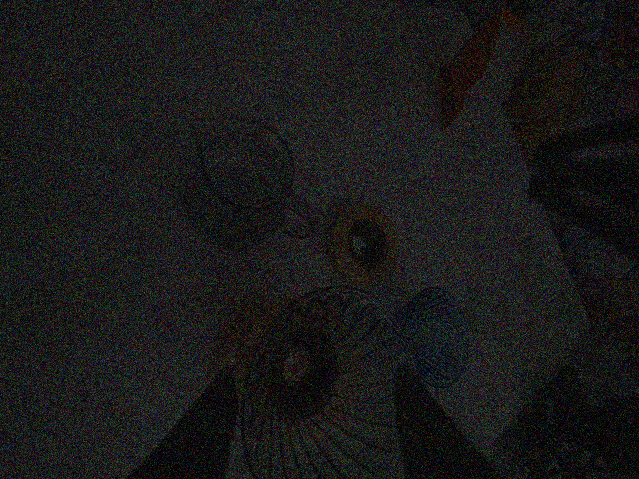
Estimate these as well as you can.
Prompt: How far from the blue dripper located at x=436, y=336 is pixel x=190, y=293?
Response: Roughly 0.283 m in a straight line.

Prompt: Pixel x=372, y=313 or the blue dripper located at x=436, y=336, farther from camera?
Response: The blue dripper located at x=436, y=336 is more distant.

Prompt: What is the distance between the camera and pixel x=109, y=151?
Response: Its depth is about 0.260 m.

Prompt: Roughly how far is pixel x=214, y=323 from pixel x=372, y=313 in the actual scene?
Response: I get 0.174 m.

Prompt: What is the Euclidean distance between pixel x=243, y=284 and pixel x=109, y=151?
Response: Roughly 0.180 m in a straight line.

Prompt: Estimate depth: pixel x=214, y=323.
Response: Roughly 0.274 m.

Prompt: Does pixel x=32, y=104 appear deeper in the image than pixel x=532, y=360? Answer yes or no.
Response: No.

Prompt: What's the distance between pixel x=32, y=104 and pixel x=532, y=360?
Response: Roughly 0.745 m in a straight line.

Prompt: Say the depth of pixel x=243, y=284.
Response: Maybe 0.292 m.

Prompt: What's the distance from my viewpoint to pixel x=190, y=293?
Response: Depth: 0.269 m.

